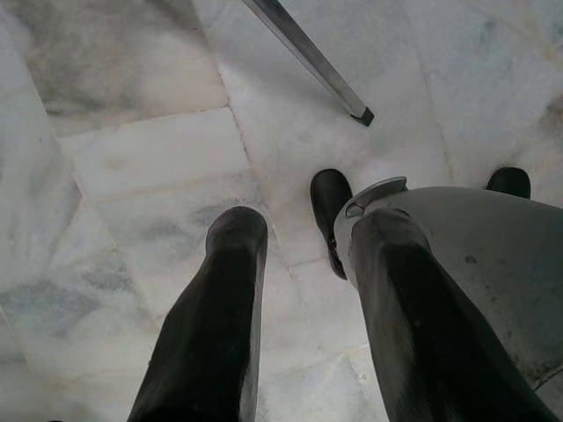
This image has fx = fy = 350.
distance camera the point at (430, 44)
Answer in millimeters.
Maybe 532 millimeters.
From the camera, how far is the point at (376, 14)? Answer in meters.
Estimated at 0.525 meters.
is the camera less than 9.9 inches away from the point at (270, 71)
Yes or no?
no
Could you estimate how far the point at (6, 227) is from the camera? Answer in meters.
0.586 meters, roughly.
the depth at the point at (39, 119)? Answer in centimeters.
55.5 centimeters or so.
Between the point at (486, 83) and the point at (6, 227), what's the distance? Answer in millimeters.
Around 814 millimeters, point to point.
